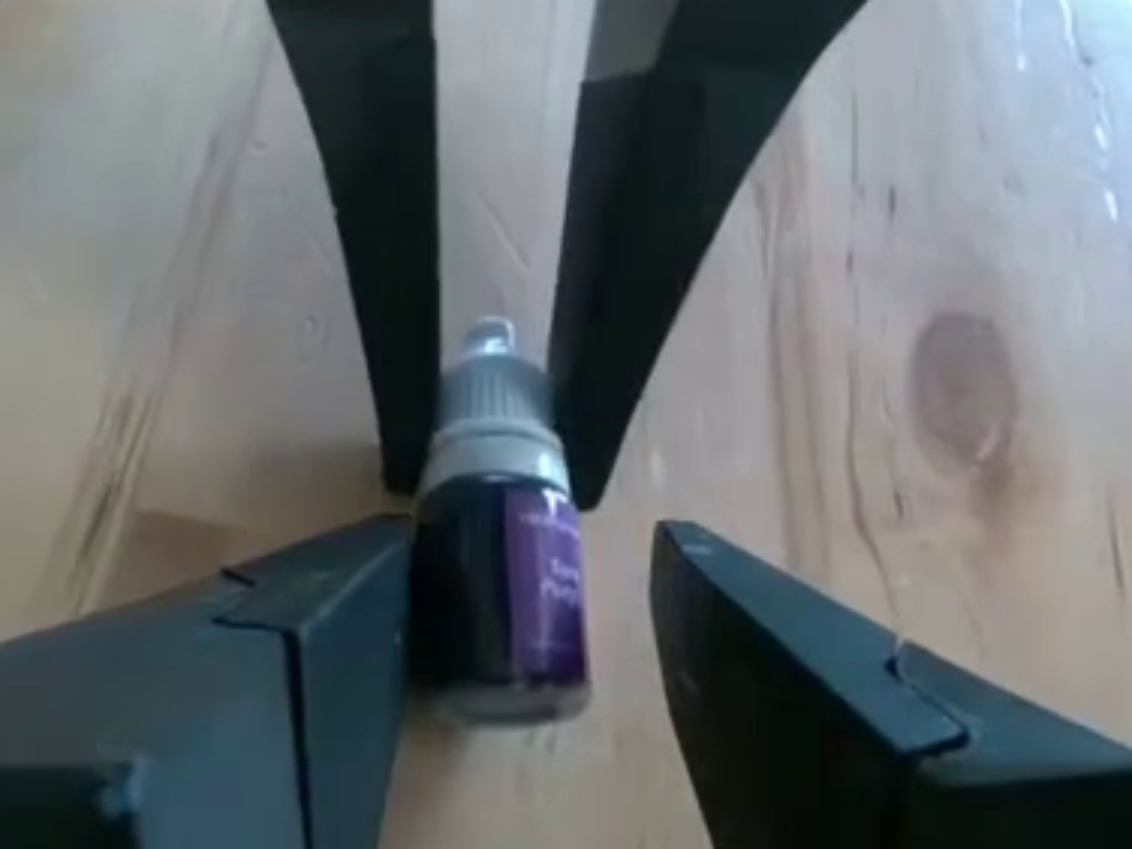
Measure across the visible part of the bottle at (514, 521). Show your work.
Physical size: about 1.7 cm
Edges: (416, 526), (575, 519)
Size in pixels = sqrt((575 - 416)^2 + (526 - 519)^2) = 159 px
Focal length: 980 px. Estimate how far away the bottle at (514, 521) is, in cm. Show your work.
Distance = focal length * physical size / size in pixels = 980 * 1.7 / 159 = 10.5 cm
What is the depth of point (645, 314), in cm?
10.9
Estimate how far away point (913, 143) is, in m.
0.167
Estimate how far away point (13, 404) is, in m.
0.122
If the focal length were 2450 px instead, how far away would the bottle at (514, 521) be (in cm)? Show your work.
Distance = focal length * physical size / size in pixels = 2450 * 1.7 / 159 = 26.2 cm
